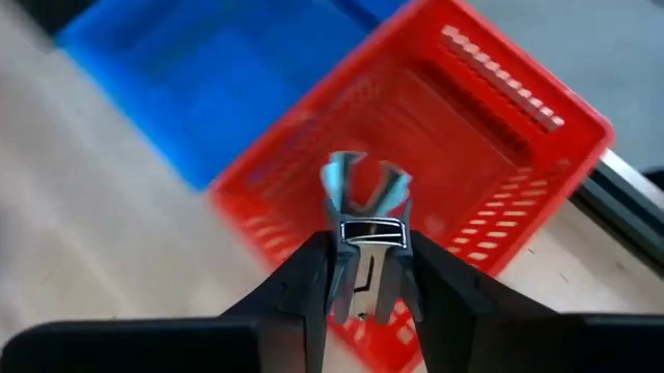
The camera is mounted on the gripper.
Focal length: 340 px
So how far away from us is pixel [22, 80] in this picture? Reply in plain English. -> From the viewpoint of this photo, pixel [22, 80] is 21.9 cm away.
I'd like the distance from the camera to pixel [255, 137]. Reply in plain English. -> From the lens, pixel [255, 137] is about 20.4 cm away.
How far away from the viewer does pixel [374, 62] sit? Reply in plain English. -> Relative to the camera, pixel [374, 62] sits at a depth of 16.6 cm.
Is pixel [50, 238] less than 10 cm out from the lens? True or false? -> False
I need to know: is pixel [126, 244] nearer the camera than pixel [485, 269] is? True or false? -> False
